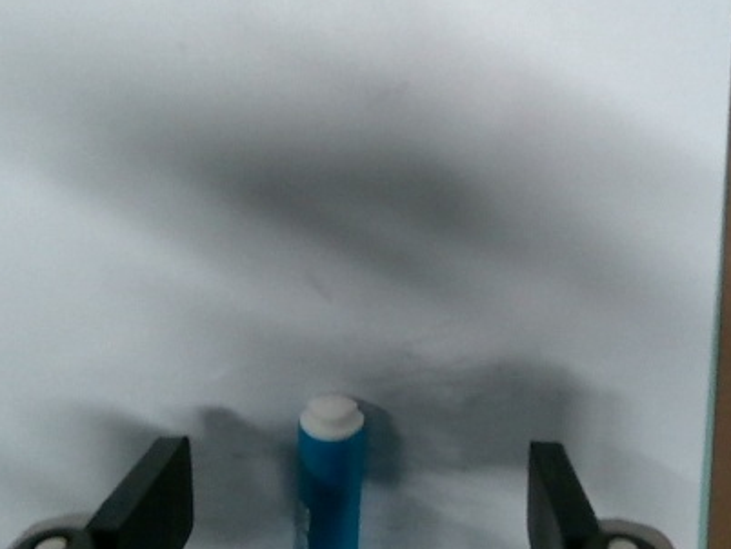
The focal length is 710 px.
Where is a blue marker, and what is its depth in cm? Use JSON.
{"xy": [330, 531], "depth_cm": 17.1}
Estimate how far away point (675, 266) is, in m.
0.169
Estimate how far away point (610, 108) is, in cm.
16.2
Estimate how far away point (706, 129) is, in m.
0.163
